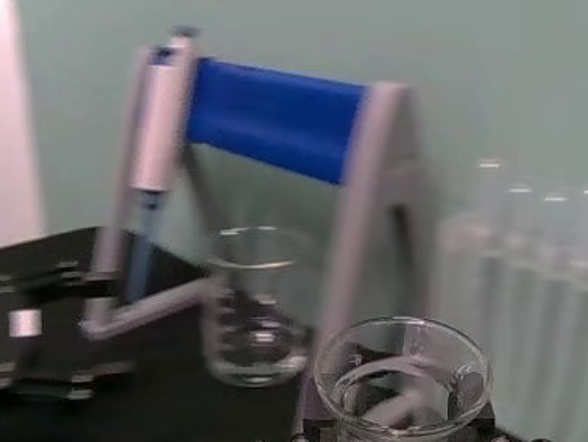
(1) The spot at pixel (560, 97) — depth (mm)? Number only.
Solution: 385
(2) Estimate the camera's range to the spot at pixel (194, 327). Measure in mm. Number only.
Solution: 636
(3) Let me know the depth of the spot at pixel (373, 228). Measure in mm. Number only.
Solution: 398
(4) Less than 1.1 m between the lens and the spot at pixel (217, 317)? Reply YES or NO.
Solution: YES
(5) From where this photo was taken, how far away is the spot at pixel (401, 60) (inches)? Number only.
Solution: 18.7
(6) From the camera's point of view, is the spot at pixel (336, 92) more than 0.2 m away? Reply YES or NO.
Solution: YES
